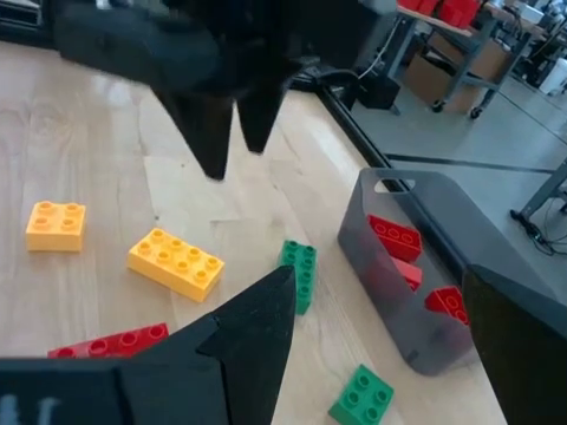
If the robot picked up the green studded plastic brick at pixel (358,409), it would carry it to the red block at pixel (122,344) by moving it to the left in the frame.
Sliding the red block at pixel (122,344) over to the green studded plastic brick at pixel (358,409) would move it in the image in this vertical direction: down.
